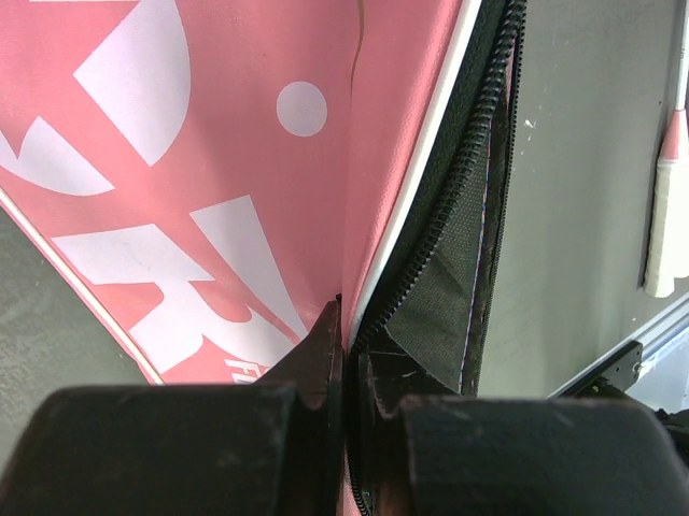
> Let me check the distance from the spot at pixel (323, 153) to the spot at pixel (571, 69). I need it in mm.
Around 228 mm
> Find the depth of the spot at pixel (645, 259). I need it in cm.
Around 46.8 cm
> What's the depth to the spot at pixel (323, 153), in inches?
Around 7.8 in
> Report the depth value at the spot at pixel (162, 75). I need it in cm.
Around 18.0 cm
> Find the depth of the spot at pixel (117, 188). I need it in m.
Around 0.190 m
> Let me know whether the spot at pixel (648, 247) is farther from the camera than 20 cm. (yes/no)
Yes
